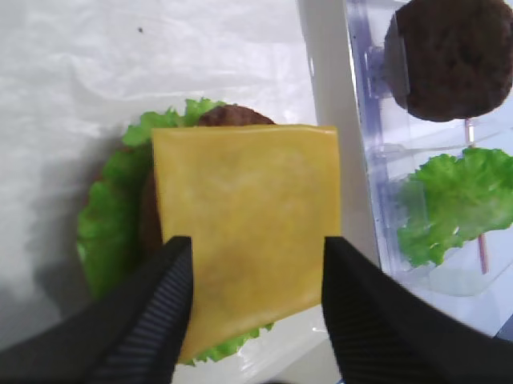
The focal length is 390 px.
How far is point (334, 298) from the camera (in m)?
0.107
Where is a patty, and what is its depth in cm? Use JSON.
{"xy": [225, 115], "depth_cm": 15.9}
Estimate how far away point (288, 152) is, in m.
0.170
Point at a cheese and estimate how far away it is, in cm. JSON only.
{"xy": [253, 191], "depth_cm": 15.9}
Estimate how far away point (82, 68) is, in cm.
16.2
